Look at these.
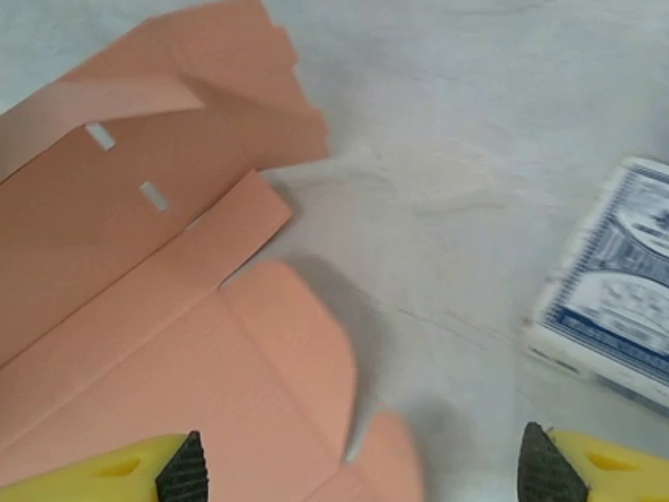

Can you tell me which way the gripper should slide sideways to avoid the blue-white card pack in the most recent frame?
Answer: left
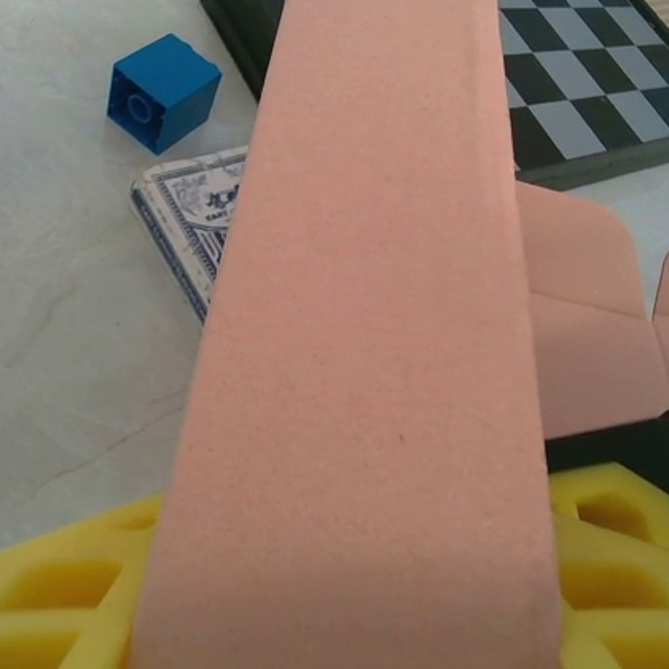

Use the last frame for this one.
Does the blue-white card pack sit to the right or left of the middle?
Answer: left
